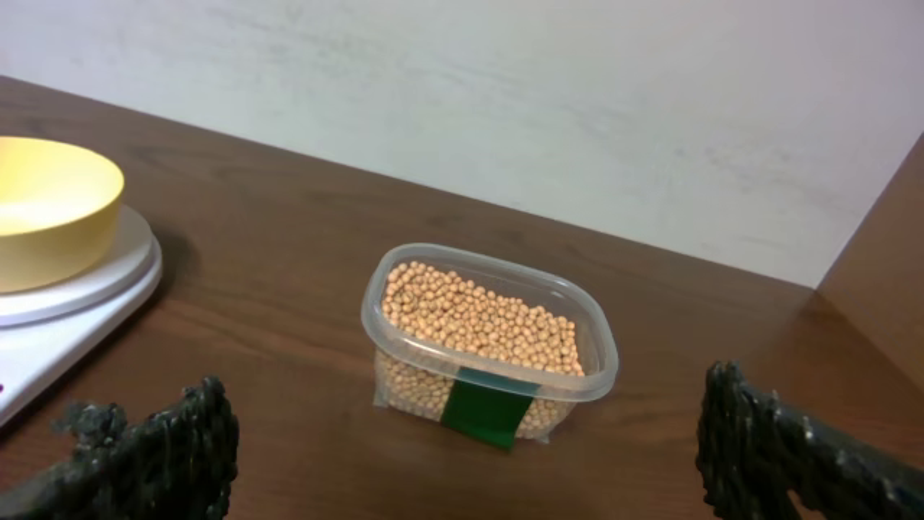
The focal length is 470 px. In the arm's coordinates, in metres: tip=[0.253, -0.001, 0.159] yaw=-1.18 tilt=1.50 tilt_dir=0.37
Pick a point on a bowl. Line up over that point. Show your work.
Bowl: pixel (44, 204)
Spot straight below the gripper: below the image
Offset right in the image ~ -0.256 m
Offset up in the image ~ 0.216 m
Image right, in the arm's axes = (cos(yaw), sin(yaw)) = (cos(-1.18), sin(-1.18)) = (0.381, -0.925)
Image up, in the arm's axes = (-sin(yaw), cos(yaw)) = (0.925, 0.381)
Move = offset right * image right + offset up * image up = -0.256 * (0.381, -0.925) + 0.216 * (0.925, 0.381) = (0.102, 0.319) m
Goal = tip + move = (0.253, -0.001) + (0.102, 0.319) = (0.355, 0.318) m
Distance to move = sqrt(0.102**2 + 0.319**2) = 0.335 m
Lined up before the move (within 0.02 m)? 0.335 >= 0.02, so no
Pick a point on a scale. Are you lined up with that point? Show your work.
Scale: pixel (90, 286)
Spot straight below the gripper: below the image
Offset right in the image ~ -0.194 m
Offset up in the image ~ 0.163 m
Image right, in the arm's axes = (cos(yaw), sin(yaw)) = (cos(-1.18), sin(-1.18)) = (0.381, -0.925)
Image up, in the arm's axes = (-sin(yaw), cos(yaw)) = (0.925, 0.381)
Move = offset right * image right + offset up * image up = -0.194 * (0.381, -0.925) + 0.163 * (0.925, 0.381) = (0.077, 0.242) m
Goal = tip + move = (0.253, -0.001) + (0.077, 0.242) = (0.330, 0.241) m
Distance to move = sqrt(0.077**2 + 0.242**2) = 0.254 m
Lined up (within 0.02 m)? 0.254 >= 0.02, so no
